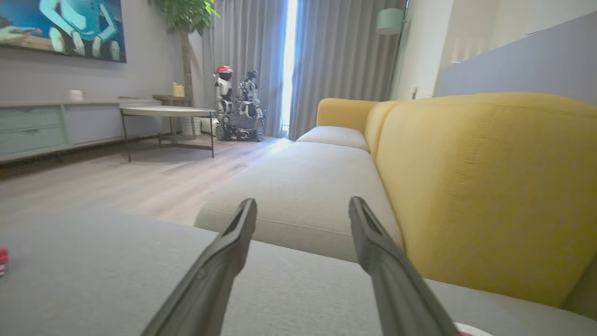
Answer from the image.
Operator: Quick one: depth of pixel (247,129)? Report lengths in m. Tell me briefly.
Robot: 3.38 m.
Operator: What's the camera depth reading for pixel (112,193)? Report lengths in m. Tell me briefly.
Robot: Estimated at 1.40 m.
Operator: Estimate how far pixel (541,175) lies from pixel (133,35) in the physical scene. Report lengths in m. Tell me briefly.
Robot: Looks like 3.50 m.
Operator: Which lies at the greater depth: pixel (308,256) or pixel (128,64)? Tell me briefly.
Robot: That would be pixel (128,64).
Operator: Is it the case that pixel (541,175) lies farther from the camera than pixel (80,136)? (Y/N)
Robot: N.
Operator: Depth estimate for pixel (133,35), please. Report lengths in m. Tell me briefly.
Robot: Its depth is about 2.47 m.
